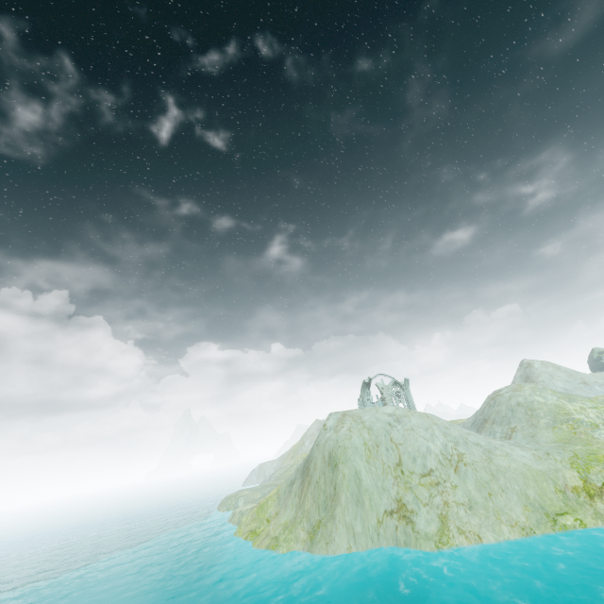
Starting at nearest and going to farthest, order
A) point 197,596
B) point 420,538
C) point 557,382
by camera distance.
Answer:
point 420,538 → point 197,596 → point 557,382

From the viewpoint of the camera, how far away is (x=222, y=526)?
42625 millimetres

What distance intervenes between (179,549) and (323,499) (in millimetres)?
28030

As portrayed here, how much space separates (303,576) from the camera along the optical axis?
1950 centimetres

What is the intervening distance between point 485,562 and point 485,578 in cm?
88

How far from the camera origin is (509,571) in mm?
15078

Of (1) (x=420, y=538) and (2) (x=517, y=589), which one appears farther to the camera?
(1) (x=420, y=538)

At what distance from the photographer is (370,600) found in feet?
57.1

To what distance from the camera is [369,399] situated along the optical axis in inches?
2221

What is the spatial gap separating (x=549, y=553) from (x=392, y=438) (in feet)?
33.1

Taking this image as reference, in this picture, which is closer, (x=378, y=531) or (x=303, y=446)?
(x=378, y=531)

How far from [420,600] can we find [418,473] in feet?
21.8

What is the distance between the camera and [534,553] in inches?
612

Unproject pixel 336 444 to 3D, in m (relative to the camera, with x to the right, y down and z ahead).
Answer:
(2.78, 11.46, 24.38)

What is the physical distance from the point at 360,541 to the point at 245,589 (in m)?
8.57

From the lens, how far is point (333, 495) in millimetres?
22109

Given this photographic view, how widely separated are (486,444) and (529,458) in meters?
2.49

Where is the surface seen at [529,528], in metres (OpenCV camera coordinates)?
(12.66, 12.61, 16.78)

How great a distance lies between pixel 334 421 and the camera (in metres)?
27.2

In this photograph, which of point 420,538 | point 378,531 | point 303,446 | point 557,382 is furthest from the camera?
point 303,446

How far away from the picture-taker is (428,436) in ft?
74.9

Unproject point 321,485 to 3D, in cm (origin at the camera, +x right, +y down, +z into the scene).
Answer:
(151, 1430, 2353)
